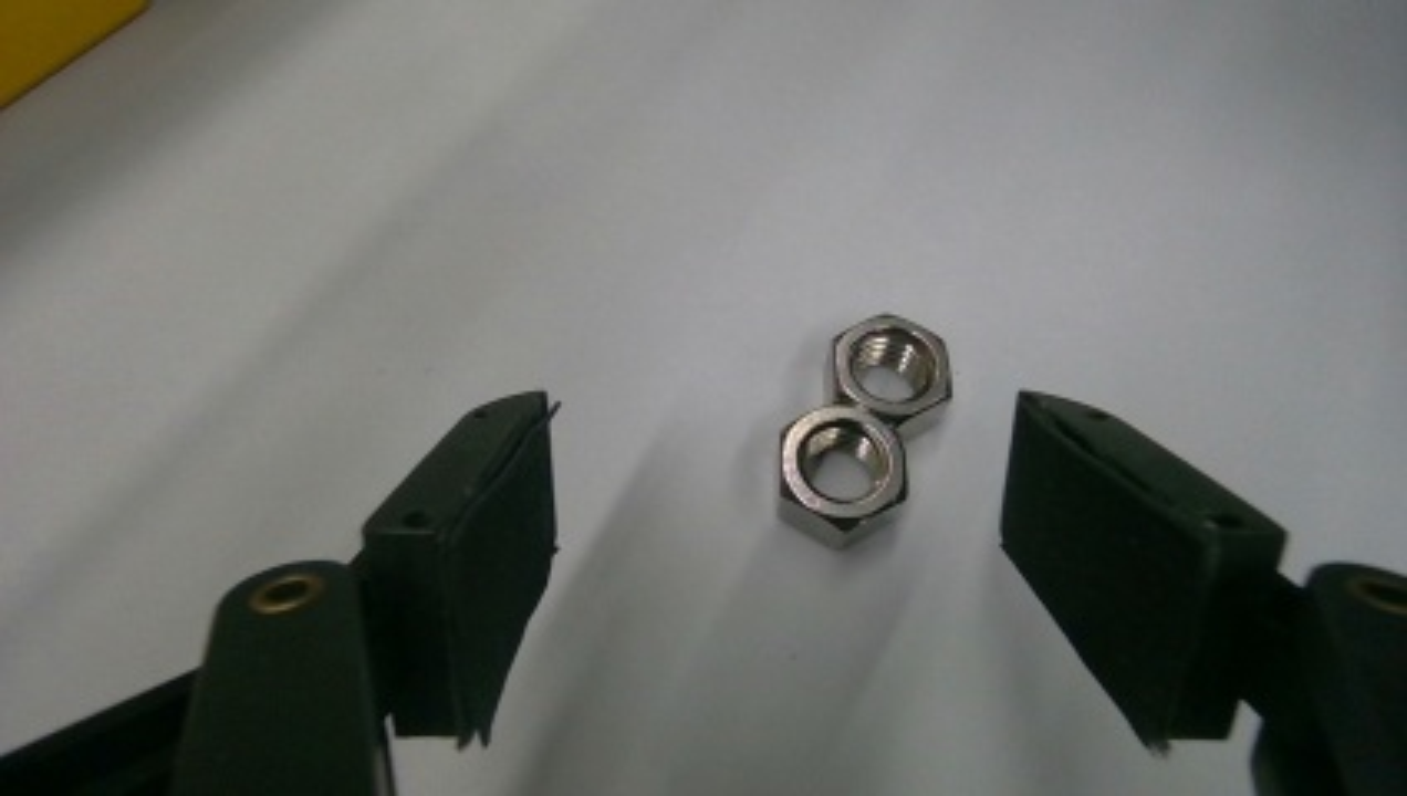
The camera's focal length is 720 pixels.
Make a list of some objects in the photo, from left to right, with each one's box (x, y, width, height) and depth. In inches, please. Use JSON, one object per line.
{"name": "silver metal hex nut", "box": [777, 405, 132, 146], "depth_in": 4.7}
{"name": "silver metal hex nut", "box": [826, 315, 126, 123], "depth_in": 5.0}

